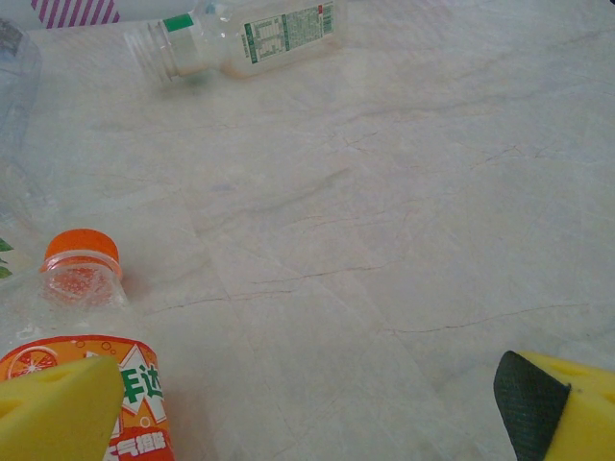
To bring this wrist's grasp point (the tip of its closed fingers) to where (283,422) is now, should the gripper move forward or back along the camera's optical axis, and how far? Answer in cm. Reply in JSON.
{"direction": "forward", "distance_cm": 5.0}

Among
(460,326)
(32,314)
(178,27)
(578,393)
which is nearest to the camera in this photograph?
(578,393)

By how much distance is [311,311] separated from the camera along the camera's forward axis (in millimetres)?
171

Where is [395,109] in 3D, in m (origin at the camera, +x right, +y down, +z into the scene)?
(0.063, -0.084, 0.258)

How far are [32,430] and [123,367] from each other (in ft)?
0.19

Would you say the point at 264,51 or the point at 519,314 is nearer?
the point at 519,314

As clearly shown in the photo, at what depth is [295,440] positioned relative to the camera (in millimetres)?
139

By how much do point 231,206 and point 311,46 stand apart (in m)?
0.16

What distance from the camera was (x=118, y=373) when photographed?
0.09m

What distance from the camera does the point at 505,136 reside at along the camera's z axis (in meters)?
0.23

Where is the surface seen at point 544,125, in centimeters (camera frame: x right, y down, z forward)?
(15.1, -6.7, 23.4)

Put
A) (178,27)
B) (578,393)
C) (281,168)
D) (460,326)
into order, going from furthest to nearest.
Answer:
(178,27), (281,168), (460,326), (578,393)

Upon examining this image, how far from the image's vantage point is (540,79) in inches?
10.44

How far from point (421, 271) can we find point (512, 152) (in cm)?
10.5

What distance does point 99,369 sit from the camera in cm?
8.4

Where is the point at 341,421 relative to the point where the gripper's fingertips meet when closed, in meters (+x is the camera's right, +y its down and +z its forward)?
(0.013, 0.036, 0.049)

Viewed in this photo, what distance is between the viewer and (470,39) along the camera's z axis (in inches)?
12.09

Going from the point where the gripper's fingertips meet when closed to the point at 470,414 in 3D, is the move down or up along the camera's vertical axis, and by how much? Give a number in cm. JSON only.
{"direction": "down", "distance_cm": 3.3}

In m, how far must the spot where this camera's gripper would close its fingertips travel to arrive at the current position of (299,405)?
0.06

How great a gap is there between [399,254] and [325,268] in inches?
1.46

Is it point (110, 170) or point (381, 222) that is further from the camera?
point (110, 170)

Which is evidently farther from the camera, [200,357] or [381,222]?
[381,222]

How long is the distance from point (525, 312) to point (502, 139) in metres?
0.12

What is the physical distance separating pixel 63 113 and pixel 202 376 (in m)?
0.25

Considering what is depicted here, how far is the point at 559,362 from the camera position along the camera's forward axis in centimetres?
8.2

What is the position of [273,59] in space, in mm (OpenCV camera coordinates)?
(-23, -134, 292)

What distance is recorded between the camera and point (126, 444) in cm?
11.2
